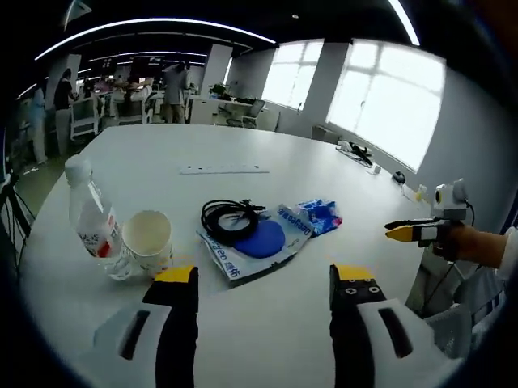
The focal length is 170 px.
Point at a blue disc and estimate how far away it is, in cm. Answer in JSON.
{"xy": [261, 240], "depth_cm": 29.7}
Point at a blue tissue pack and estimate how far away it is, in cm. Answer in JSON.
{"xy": [321, 215], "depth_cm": 41.5}
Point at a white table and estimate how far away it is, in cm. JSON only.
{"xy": [266, 145], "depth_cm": 85.7}
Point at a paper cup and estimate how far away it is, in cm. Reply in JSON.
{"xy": [150, 241], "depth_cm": 18.1}
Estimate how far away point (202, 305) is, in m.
0.180
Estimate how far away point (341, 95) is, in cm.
237.5
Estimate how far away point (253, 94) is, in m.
4.543
